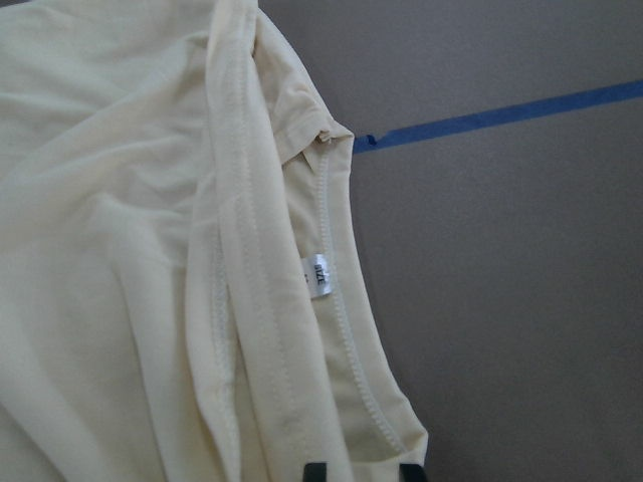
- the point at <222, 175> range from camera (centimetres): 21.4
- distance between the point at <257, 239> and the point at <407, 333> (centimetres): 7.9
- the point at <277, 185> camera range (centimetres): 21.5
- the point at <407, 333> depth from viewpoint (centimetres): 20.9
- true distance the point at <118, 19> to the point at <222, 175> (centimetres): 16.2
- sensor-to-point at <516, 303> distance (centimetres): 20.8
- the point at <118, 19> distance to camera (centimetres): 29.6
